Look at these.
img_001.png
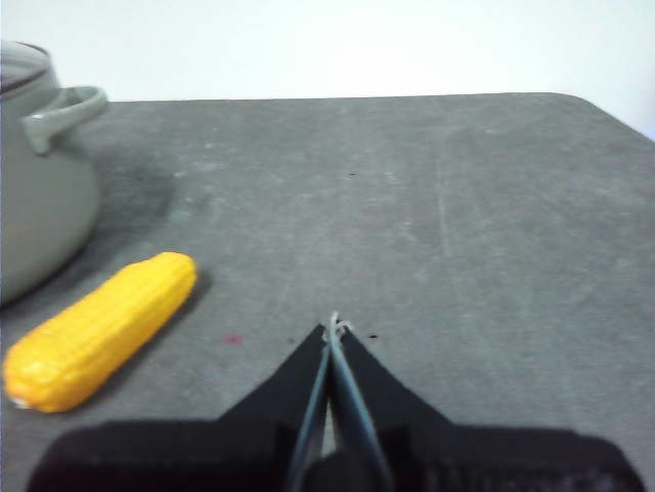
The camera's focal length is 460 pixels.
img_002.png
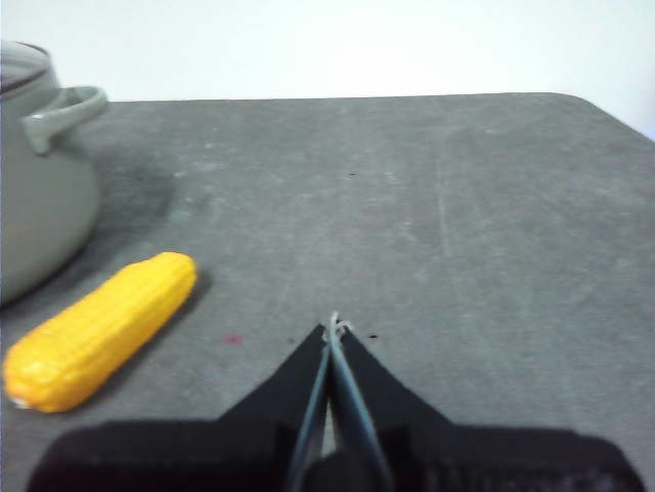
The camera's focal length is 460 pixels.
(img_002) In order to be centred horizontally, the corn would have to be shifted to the right.
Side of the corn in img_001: left.
